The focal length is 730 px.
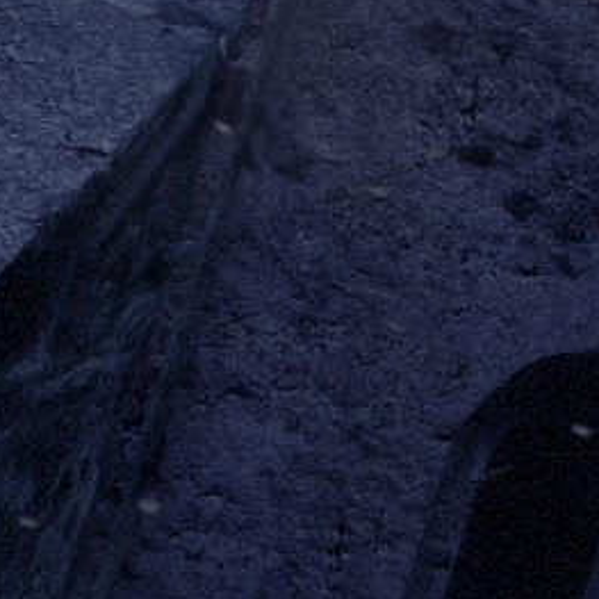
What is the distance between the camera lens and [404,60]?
9.10 ft

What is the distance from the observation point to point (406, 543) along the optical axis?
2.82m

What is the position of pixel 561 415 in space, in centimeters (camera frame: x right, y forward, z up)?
(112, 296, -49)

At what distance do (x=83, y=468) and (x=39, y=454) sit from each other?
1.35 feet

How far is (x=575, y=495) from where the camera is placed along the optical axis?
2960 mm

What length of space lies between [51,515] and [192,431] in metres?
0.84

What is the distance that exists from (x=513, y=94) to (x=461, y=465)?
4.98ft

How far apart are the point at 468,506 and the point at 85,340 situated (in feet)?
6.04

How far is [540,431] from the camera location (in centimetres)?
296

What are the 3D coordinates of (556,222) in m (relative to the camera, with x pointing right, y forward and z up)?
(1.01, 2.74, 0.30)

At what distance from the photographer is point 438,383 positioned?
110 inches

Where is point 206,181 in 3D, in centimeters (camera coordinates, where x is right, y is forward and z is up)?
(-29, 247, 39)

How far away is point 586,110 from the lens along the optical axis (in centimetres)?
272

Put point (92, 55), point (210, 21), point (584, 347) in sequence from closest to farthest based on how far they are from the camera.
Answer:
point (92, 55) → point (210, 21) → point (584, 347)

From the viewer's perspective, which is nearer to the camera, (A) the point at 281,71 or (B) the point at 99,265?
(B) the point at 99,265

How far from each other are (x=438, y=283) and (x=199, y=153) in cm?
102

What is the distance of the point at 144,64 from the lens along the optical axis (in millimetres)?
1970

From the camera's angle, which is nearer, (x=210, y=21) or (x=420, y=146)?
(x=210, y=21)

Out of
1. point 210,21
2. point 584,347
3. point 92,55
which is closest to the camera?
point 92,55

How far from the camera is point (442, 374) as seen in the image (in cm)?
279

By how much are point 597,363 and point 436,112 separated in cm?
124

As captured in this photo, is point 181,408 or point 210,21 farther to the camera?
point 181,408

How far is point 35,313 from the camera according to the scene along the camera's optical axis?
1.53 m
